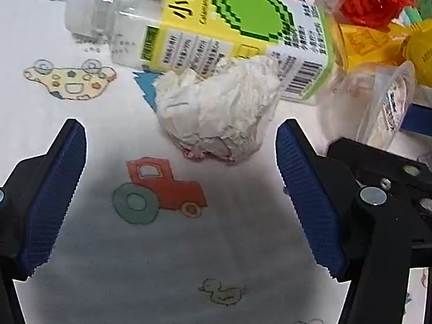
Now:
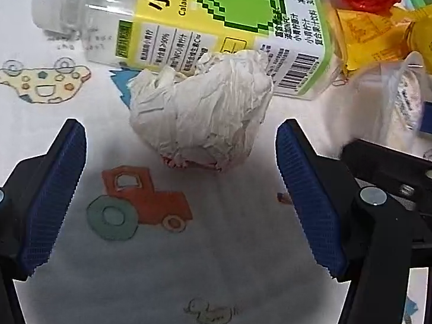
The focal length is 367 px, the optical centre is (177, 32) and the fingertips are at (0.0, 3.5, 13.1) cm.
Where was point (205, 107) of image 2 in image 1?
[224, 103]
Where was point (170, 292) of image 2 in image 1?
[186, 272]
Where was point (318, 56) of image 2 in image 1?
[322, 64]
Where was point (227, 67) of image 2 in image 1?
[243, 70]
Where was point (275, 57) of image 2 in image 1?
[283, 64]
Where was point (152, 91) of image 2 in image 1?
[177, 88]
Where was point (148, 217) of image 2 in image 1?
[168, 203]
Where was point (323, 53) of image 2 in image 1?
[326, 61]
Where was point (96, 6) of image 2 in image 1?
[126, 13]
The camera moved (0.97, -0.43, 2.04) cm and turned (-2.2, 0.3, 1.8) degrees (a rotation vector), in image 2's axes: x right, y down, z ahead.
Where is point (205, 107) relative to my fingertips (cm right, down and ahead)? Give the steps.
Match in image 1: (224, 103)
Lens distortion: small
Without the rotation = (224, 103) rotated by (2.2, -0.3, -1.8) degrees = (224, 87)
Disparity in y = 87 − 107 = -20 px
Pixels from centre = 87 − 32 = 55 px
Depth = (focal length × move down − pixels from centre × move ahead) ÷ disparity = (367 × (-0.43) − 55 × 2.04) ÷ (-20) = (-157.81 − 112.2) ÷ (-20) = -270.01 ÷ (-20) = 13.5 cm
Right of the camera = (x − centre x) × depth ÷ focal length = (205 − 177) × 13.5 ÷ 367 = 1.0 cm
Down from the camera = (y − centre y) × depth ÷ focal length = (107 − 32) × 13.5 ÷ 367 = 2.8 cm
From the fingertips = (right, down, depth) − fingertips = (1.0, 2.8, 13.5) − (0.0, 3.5, 13.1) = (1.0, -0.7, 0.4) cm
Between the fingers? maybe
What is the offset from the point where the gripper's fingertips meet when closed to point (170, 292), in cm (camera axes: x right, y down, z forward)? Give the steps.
Match in image 1: (186, 272)
Lens distortion: too large to triangulate
Depth by eye ≈ 12.2 cm
Right of the camera ≈ -0.3 cm
Down from the camera ≈ 10.6 cm
From the fingertips = (right, down, depth) − fingertips = (-0.3, 10.6, 12.2) − (0.0, 3.5, 13.1) = (-0.3, 7.1, -0.9) cm
Between the fingers? no
